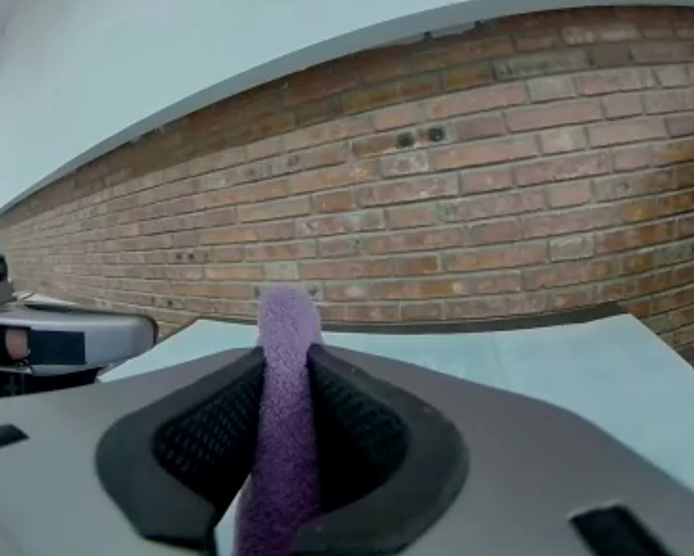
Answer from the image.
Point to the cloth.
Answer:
284,362
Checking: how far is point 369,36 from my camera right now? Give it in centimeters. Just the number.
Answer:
45.7
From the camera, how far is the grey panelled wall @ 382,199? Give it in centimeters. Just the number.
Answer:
no grey panelled wall in view
